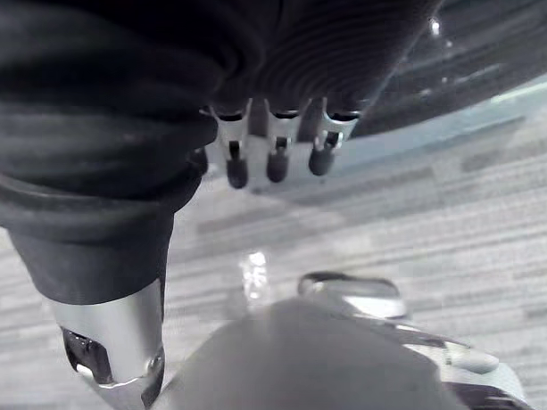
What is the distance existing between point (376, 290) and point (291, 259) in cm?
17.6

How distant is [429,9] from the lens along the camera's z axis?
0.057 m

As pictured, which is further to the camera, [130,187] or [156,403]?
[156,403]

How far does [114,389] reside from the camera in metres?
0.102

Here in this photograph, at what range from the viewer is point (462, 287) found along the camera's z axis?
0.507m

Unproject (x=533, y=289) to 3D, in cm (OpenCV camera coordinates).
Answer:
(45.7, 14.9, 48.5)

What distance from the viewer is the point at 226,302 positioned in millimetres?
611

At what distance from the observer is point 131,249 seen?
6.8 centimetres

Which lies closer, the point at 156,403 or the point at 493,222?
the point at 156,403

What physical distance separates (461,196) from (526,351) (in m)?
0.296

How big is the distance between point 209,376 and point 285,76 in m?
0.198

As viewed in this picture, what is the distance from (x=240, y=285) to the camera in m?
0.608

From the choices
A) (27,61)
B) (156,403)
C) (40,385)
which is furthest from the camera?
(40,385)

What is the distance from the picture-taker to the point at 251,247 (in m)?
0.611

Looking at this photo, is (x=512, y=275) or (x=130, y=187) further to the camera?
(x=512, y=275)

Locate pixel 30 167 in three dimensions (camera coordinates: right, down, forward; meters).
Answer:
(-0.040, -0.006, 0.044)

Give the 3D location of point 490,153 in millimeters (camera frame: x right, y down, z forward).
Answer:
(394, -92, 514)

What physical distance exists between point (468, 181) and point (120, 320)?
1.978ft

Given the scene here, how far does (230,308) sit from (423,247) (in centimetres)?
42.2

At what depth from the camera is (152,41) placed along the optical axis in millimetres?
37

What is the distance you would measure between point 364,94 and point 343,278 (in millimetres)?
518

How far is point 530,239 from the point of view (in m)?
0.492

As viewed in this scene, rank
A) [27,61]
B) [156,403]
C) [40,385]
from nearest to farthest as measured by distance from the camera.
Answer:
[27,61]
[156,403]
[40,385]
